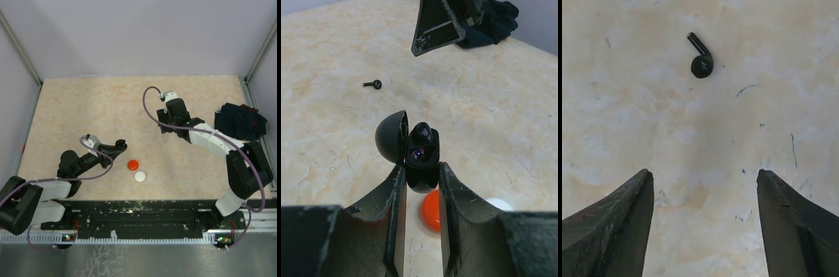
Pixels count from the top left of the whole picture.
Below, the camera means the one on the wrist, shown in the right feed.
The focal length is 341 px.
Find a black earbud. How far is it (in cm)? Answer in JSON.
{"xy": [700, 63], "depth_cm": 23.5}
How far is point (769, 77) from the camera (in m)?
0.242
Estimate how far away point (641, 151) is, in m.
0.242
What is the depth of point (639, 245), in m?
0.117
